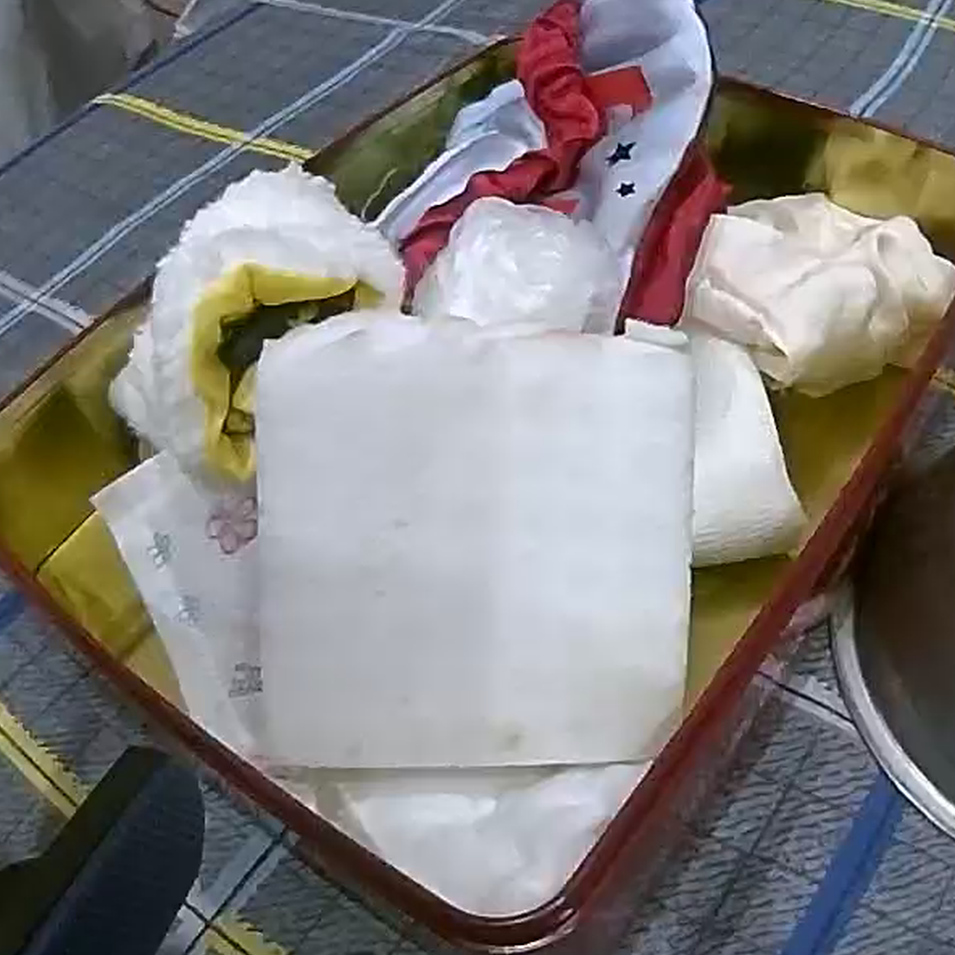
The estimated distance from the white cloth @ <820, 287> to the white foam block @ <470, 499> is four inches.
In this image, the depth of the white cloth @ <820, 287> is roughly nine inches.
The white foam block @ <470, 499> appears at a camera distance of six inches.
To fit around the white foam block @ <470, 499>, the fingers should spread three inches.
